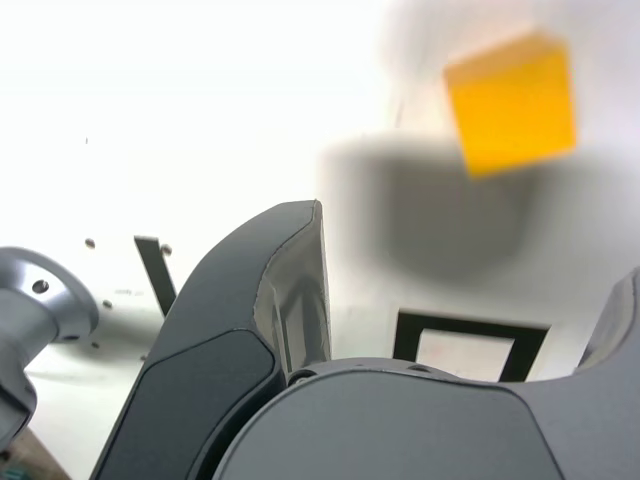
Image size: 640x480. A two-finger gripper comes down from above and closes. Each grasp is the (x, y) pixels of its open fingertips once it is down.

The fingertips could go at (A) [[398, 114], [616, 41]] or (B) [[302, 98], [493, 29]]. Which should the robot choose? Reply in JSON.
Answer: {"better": "A", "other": "finger_hits_object"}

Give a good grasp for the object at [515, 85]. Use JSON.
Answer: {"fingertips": [[428, 122], [581, 70]]}

